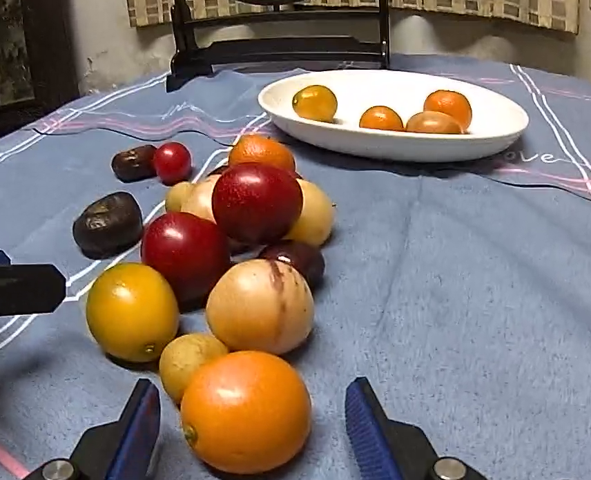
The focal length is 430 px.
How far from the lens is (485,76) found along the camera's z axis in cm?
58.4

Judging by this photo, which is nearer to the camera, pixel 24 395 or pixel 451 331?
pixel 24 395

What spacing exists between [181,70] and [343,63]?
0.916 feet

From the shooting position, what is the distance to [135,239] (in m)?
0.241

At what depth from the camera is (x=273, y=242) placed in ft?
0.630

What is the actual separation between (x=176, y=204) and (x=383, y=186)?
13.5 cm

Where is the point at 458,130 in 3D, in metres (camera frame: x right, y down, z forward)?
(0.125, -0.086, 0.303)

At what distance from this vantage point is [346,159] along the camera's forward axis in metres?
0.326

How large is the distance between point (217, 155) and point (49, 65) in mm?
1557

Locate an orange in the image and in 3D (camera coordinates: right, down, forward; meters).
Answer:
(247,414), at (-0.012, 0.046, 0.106)

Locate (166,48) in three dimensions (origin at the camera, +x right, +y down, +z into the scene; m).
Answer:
(-0.468, -0.736, 1.437)

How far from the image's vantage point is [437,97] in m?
0.356

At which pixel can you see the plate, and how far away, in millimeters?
(399, 148), 289 millimeters

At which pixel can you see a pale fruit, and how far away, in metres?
[261, 306], 0.140 metres

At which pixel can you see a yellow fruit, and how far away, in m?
(133, 313), 0.147 m

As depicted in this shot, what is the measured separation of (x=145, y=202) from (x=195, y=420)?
0.214 meters

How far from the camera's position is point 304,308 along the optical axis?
0.485 ft

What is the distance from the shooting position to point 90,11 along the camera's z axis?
4.710 ft

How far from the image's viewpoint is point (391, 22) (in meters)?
1.148

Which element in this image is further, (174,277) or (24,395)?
(174,277)

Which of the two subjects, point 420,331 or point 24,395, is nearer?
point 24,395
